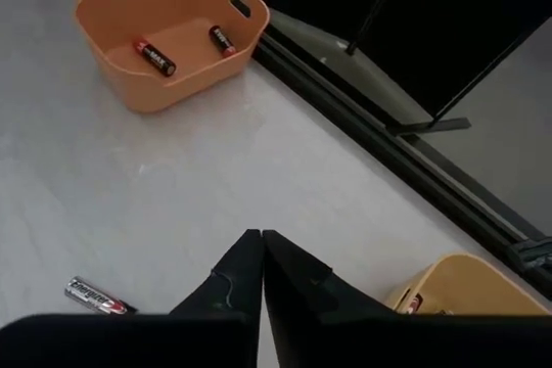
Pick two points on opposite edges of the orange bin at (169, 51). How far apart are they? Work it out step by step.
True span ≈ 13.6 cm
Opposite edges: (95, 56), (250, 56)
Span in pixels = 250 - 95 = 155 px
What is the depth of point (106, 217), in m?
0.25
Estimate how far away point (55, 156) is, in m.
0.27
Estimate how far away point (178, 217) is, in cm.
25.8
